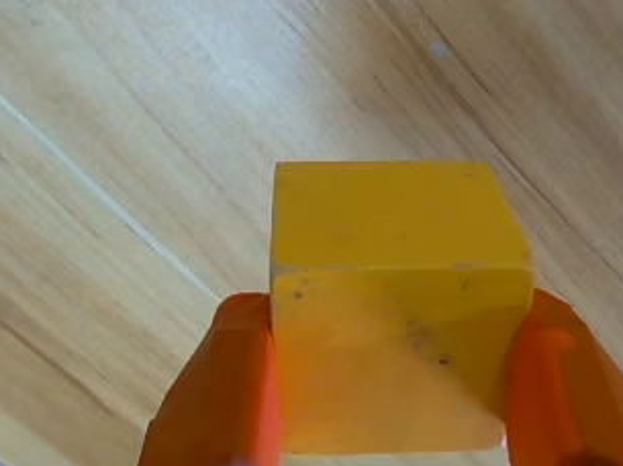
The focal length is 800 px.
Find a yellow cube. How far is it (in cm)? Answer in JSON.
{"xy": [401, 260], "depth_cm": 12.6}
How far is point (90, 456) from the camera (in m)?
0.29
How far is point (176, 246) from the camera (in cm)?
24.2
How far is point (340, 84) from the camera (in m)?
0.22
